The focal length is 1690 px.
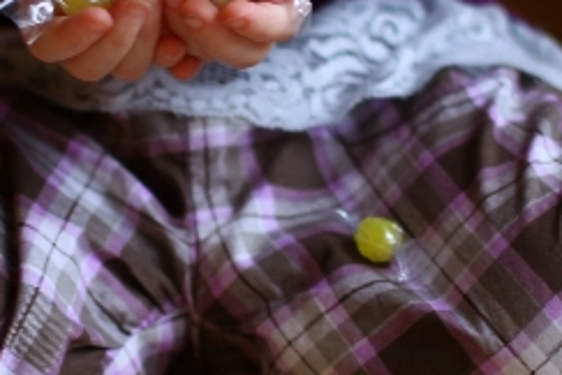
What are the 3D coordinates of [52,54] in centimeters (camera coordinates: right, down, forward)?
(-10, -6, 73)

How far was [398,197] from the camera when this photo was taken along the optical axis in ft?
2.76

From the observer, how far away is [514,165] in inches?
32.2

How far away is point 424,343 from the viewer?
30.6 inches

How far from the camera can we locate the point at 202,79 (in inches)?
33.6

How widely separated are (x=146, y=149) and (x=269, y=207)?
0.22ft

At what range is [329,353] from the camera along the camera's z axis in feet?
2.58

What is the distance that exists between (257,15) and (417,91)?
0.19m

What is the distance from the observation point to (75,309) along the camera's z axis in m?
0.79

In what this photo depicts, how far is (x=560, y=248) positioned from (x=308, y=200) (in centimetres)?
14

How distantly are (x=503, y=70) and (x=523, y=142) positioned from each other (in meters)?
0.09

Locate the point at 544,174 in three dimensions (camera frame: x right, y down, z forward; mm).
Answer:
(123, -6, 810)

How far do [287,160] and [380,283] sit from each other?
10 centimetres

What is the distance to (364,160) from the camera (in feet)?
2.85

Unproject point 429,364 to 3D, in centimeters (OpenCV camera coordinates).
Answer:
(7, 8, 78)

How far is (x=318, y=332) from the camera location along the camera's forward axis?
2.60 ft

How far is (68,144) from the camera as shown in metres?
0.84

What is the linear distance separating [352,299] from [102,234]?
0.13 metres
